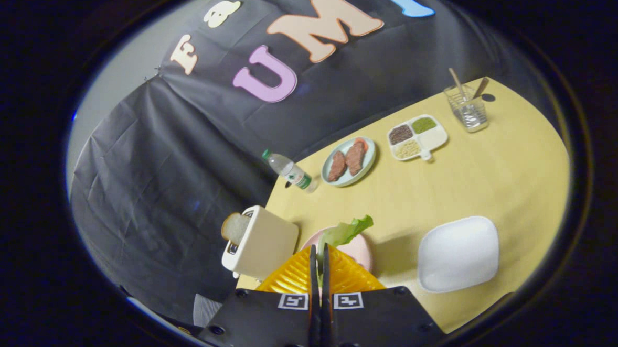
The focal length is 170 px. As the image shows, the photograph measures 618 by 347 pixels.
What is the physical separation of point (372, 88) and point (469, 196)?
61.6 cm

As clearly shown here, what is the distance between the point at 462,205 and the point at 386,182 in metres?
0.215

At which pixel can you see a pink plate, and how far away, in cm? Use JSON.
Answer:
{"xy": [361, 250], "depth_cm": 31.6}

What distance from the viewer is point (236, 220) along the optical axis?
428 millimetres

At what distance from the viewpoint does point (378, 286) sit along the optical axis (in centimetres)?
7.2

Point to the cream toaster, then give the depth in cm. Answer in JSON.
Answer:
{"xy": [260, 244], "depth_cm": 40.5}

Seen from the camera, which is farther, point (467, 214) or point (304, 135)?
point (304, 135)

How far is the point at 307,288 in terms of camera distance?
7.6cm

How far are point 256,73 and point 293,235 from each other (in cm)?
82.9

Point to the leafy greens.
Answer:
[344, 231]

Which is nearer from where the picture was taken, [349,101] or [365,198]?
[365,198]

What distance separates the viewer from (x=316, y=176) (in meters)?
0.700

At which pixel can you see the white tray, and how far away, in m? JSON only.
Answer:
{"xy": [457, 253], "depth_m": 0.168}

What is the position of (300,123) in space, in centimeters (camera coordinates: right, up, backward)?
(-4.6, 29.7, -86.6)

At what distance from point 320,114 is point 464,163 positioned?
2.216 ft

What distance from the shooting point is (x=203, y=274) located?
2.209 feet

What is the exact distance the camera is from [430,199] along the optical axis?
286mm

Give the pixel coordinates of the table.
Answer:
[486, 177]

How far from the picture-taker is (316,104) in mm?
757

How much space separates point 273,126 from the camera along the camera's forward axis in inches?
36.16

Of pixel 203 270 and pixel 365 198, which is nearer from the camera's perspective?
pixel 365 198

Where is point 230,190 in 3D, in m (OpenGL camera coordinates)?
(-0.483, -0.114, -0.969)
